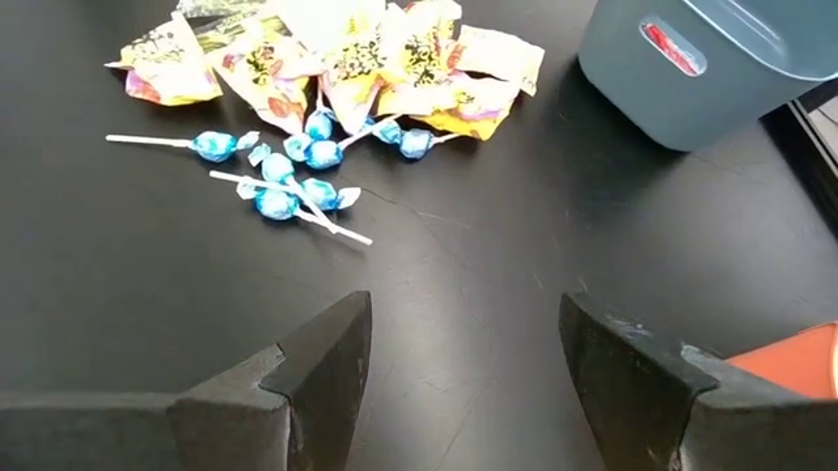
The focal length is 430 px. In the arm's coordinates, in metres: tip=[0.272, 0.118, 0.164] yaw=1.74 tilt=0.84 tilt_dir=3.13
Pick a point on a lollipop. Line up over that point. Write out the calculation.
Lollipop: pixel (214, 144)
Going straight down, the gripper lands at: (388, 387)
Error right in the picture ≈ -0.125 m
Error up in the picture ≈ 0.144 m
Picture right, in the arm's axes = (cos(yaw), sin(yaw)) = (cos(1.74), sin(1.74)) = (-0.168, 0.986)
Picture up, in the arm's axes = (-sin(yaw), cos(yaw)) = (-0.986, -0.168)
Move = error right × picture right + error up × picture up = -0.125 × (-0.168, 0.986) + 0.144 × (-0.986, -0.168) = (-0.121, -0.147) m
New position = tip + move = (0.272, 0.118) + (-0.121, -0.147) = (0.151, -0.029) m
Distance to move = √((-0.121)² + (-0.147)²) = 0.190 m
Lined up already (within 0.02 m)? 0.190 ≥ 0.02, so no
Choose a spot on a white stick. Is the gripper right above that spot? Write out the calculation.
White stick: pixel (114, 138)
Going straight down, the gripper lands at: (388, 387)
Error right in the picture ≈ -0.191 m
Error up in the picture ≈ 0.149 m
Picture right, in the arm's axes = (cos(yaw), sin(yaw)) = (cos(1.74), sin(1.74)) = (-0.168, 0.986)
Picture up, in the arm's axes = (-sin(yaw), cos(yaw)) = (-0.986, -0.168)
Move = error right × picture right + error up × picture up = -0.191 × (-0.168, 0.986) + 0.149 × (-0.986, -0.168) = (-0.115, -0.213) m
New position = tip + move = (0.272, 0.118) + (-0.115, -0.213) = (0.157, -0.095) m
Distance to move = √((-0.115)² + (-0.213)²) = 0.242 m
Lined up (within 0.02 m)? 0.242 ≥ 0.02, so no
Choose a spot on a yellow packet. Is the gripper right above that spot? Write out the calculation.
Yellow packet: pixel (170, 80)
Going straight down, the gripper lands at: (388, 387)
Error right in the picture ≈ -0.156 m
Error up in the picture ≈ 0.181 m
Picture right, in the arm's axes = (cos(yaw), sin(yaw)) = (cos(1.74), sin(1.74)) = (-0.168, 0.986)
Picture up, in the arm's axes = (-sin(yaw), cos(yaw)) = (-0.986, -0.168)
Move = error right × picture right + error up × picture up = -0.156 × (-0.168, 0.986) + 0.181 × (-0.986, -0.168) = (-0.152, -0.184) m
New position = tip + move = (0.272, 0.118) + (-0.152, -0.184) = (0.120, -0.066) m
Distance to move = √((-0.152)² + (-0.184)²) = 0.239 m
Lined up (within 0.02 m)? 0.239 ≥ 0.02, so no
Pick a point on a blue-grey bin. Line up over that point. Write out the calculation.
Blue-grey bin: pixel (731, 79)
Going straight down, the gripper lands at: (388, 387)
Error right in the picture ≈ 0.225 m
Error up in the picture ≈ 0.204 m
Picture right, in the arm's axes = (cos(yaw), sin(yaw)) = (cos(1.74), sin(1.74)) = (-0.168, 0.986)
Picture up, in the arm's axes = (-sin(yaw), cos(yaw)) = (-0.986, -0.168)
Move = error right × picture right + error up × picture up = 0.225 × (-0.168, 0.986) + 0.204 × (-0.986, -0.168) = (-0.239, 0.188) m
New position = tip + move = (0.272, 0.118) + (-0.239, 0.188) = (0.033, 0.306) m
Distance to move = √((-0.239)² + 0.188²) = 0.304 m
Lined up already (within 0.02 m)? 0.304 ≥ 0.02, so no
